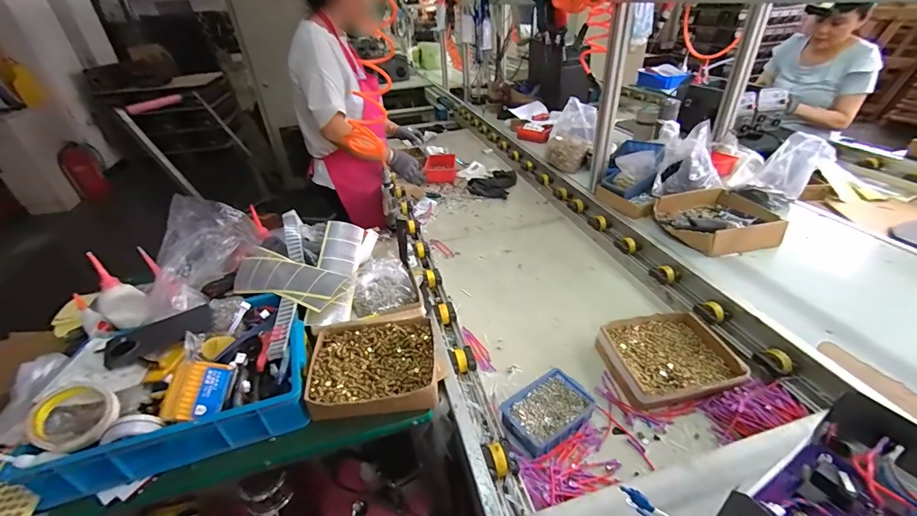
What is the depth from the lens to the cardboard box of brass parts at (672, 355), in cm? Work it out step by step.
Opposite edges: (596, 338), (750, 374)
Physical size parallel to the image plane ≈ 31.6 cm
Size in pixels = √((750 − 596)² + (374 − 338)²) = 158 px
Focal length ≈ 390 px
Depth = focal length × physical size ÷ size in pixels = 390 × 31.6 ÷ 158 = 78.0 cm
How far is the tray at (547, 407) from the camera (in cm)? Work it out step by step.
Opposite edges: (512, 436), (582, 386)
Physical size parallel to the image plane ≈ 15.2 cm
Size in pixels = √((582 − 512)² + (436 − 386)²) = 86 px
Depth = focal length × physical size ÷ size in pixels = 390 × 15.2 ÷ 86 = 68.9 cm
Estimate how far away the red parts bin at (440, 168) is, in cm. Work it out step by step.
Opposite edges: (423, 170), (456, 170)
Physical size parallel to the image plane ≈ 14.6 cm
Size in pixels = 456 − 423 = 33 px
Depth = focal length × physical size ÷ size in pixels = 390 × 14.6 ÷ 33 = 172.5 cm
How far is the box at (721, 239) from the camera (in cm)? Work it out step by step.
Opposite edges: (666, 195), (772, 248)
Physical size parallel to the image plane ≈ 31.9 cm
Size in pixels = √((772 − 666)² + (248 − 195)²) = 119 px
Depth = focal length × physical size ÷ size in pixels = 390 × 31.9 ÷ 119 = 104.5 cm
